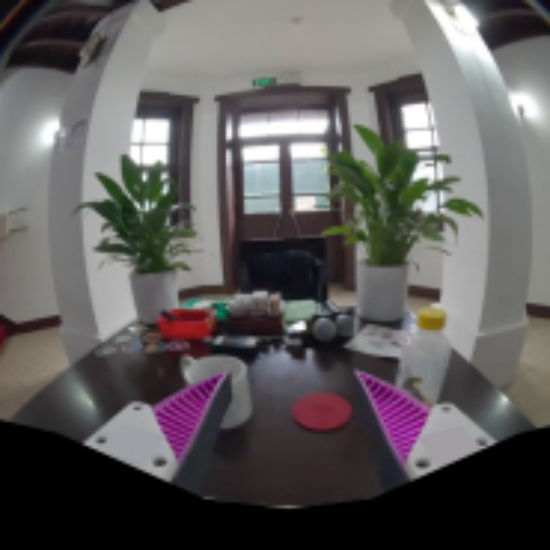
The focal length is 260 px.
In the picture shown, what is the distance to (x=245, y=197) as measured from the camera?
15.521 feet

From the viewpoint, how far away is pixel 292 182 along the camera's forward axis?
469.0 centimetres

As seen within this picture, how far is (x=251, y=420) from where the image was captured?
433 millimetres

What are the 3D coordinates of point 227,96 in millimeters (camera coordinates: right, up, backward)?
(-891, 3157, -3775)

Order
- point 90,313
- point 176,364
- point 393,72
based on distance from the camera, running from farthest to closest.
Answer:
1. point 393,72
2. point 90,313
3. point 176,364

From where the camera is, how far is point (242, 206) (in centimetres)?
477.0

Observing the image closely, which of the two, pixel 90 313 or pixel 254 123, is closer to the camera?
pixel 90 313

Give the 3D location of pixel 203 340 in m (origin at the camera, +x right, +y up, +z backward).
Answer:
(-0.218, -0.198, -0.755)

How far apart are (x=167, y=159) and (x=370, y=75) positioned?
414.2 cm

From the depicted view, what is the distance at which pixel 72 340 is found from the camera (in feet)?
4.080

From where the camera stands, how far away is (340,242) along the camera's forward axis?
16.461ft

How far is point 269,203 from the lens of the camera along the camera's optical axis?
4.770 m

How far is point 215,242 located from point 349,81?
3956mm

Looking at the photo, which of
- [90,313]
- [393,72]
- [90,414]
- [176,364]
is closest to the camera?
[90,414]

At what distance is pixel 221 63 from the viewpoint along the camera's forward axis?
3.265m

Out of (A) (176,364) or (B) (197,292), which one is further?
(B) (197,292)

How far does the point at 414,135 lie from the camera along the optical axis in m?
3.697

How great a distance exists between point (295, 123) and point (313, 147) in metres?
0.591

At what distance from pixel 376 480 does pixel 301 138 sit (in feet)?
16.688

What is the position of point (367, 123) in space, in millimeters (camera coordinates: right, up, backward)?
(1655, 2788, -3972)

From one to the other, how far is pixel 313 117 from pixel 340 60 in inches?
52.38

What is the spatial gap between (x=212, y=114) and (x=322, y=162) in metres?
2.257
